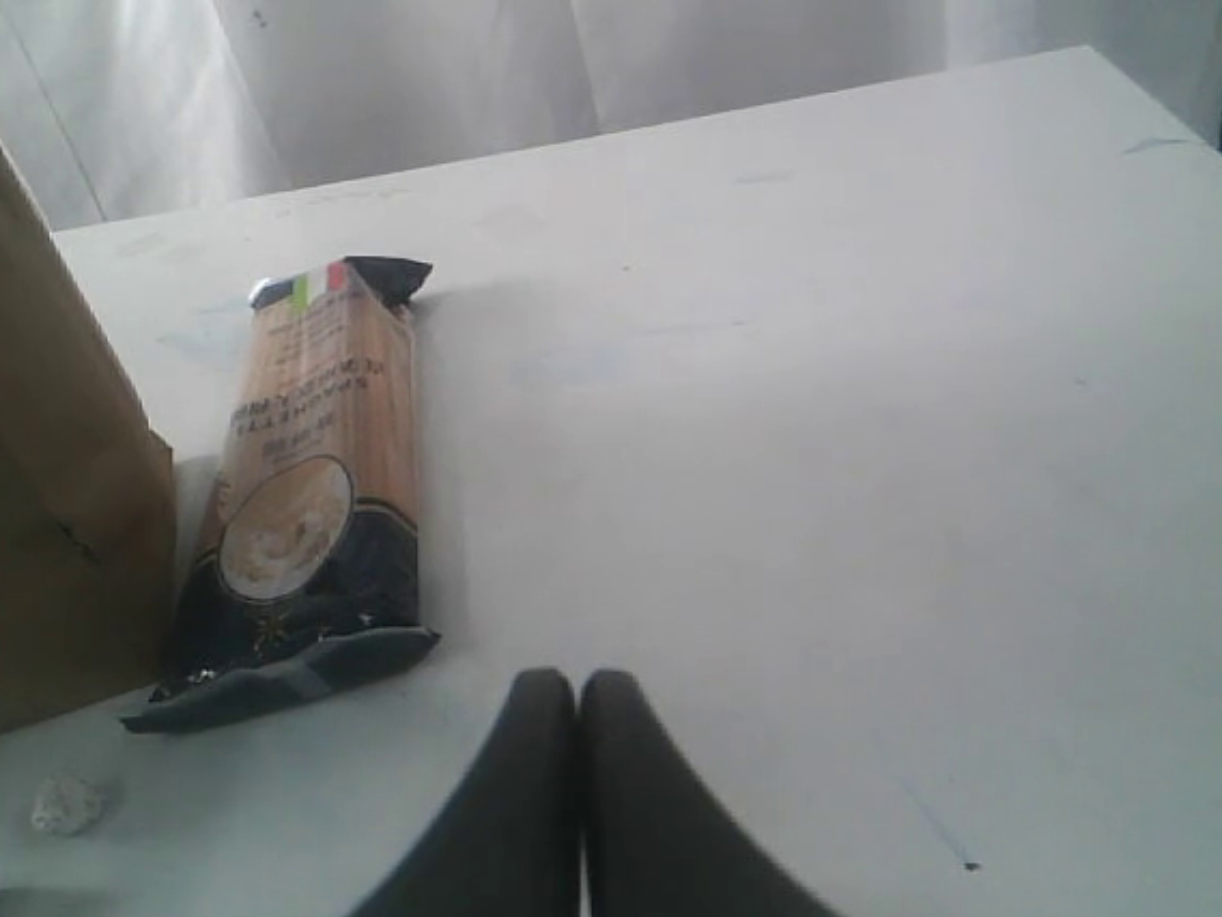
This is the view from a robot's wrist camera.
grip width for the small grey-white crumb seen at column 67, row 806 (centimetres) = 2.1
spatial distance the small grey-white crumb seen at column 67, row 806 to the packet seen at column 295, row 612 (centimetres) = 8.9
